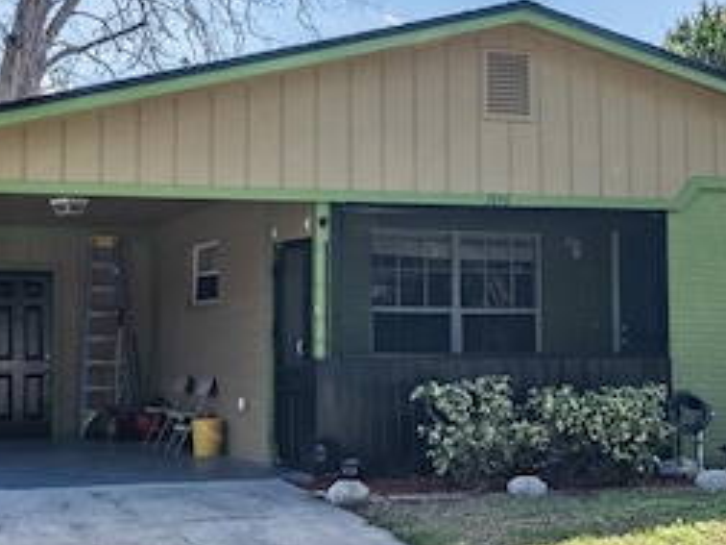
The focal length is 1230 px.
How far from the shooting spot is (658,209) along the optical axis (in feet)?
38.6

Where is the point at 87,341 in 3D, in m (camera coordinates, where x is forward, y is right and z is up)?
(15.23, -3.43, -0.87)

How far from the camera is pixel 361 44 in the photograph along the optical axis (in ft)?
34.8

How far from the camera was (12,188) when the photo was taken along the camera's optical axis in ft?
31.7

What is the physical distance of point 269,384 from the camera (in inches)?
471

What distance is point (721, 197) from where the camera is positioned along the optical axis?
12000 mm

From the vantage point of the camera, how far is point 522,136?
1137 cm

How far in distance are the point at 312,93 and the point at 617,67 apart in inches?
118

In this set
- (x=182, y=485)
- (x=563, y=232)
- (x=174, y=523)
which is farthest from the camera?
(x=563, y=232)

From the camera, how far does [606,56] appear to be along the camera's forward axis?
1161cm

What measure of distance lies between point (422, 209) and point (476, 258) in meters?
1.16

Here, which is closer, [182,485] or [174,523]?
[174,523]

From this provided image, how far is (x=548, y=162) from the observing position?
1144 centimetres

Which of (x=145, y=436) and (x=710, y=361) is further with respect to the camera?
(x=145, y=436)

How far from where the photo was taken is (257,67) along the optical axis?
1031 cm

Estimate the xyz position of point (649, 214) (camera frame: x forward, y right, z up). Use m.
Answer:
(11.88, 2.73, 0.54)

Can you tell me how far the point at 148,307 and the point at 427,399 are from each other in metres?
5.97

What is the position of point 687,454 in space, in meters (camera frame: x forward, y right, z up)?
(11.66, 3.05, -1.72)

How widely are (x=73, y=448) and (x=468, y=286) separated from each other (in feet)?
16.3

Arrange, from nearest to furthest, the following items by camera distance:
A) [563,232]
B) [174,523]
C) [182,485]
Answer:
[174,523], [182,485], [563,232]

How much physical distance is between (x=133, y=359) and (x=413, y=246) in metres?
5.14

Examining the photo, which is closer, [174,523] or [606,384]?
[174,523]

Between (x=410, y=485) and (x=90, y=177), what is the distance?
12.1 ft
